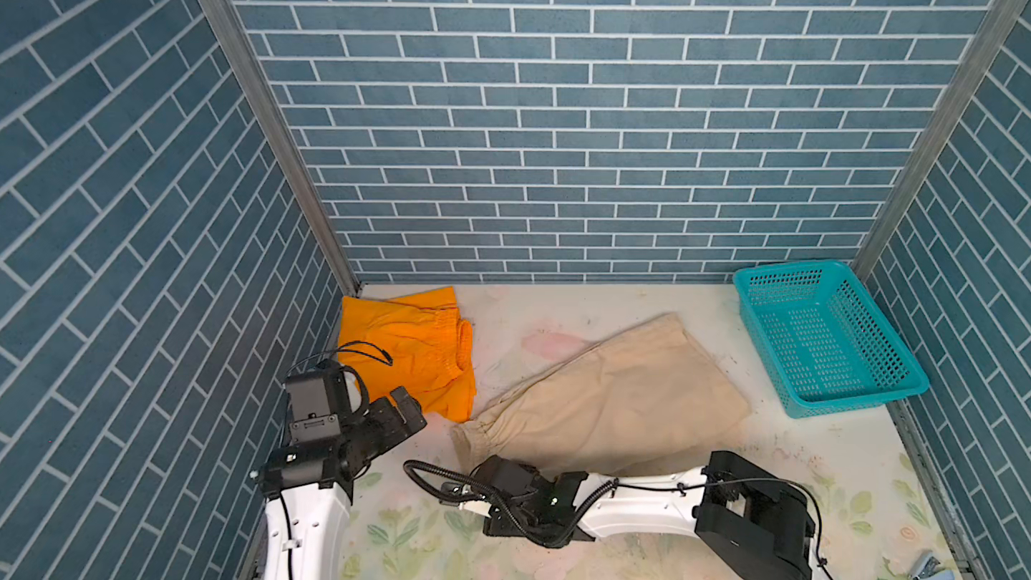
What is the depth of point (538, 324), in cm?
117.4
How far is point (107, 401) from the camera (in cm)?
62.6
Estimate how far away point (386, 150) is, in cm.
102.2
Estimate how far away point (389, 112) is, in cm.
96.4
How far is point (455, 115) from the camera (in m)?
0.969
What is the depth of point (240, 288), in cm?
88.4
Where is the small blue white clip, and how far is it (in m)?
(924, 577), 0.814 m
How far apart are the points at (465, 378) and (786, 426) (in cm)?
63.2
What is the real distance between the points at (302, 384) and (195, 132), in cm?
49.3
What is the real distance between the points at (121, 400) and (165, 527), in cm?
19.3
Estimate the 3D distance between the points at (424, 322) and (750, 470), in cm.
76.7
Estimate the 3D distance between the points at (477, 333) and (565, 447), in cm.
37.4
